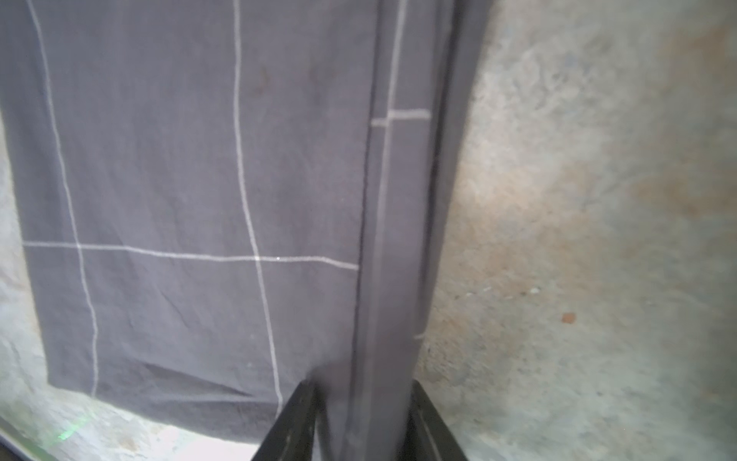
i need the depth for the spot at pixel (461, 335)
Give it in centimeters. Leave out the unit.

8.9

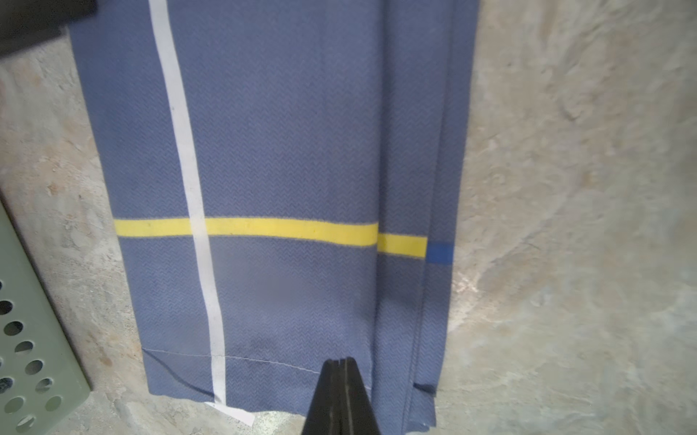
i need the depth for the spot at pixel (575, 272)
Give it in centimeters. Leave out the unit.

10.6

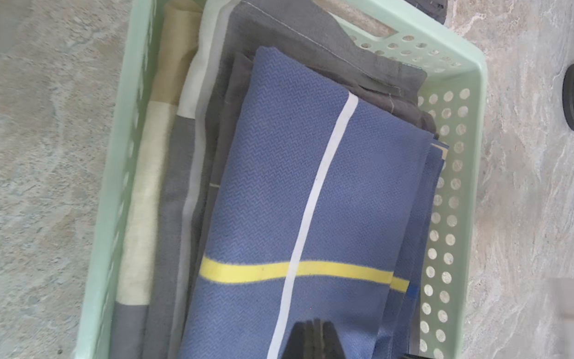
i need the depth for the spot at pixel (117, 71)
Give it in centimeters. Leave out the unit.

19.4

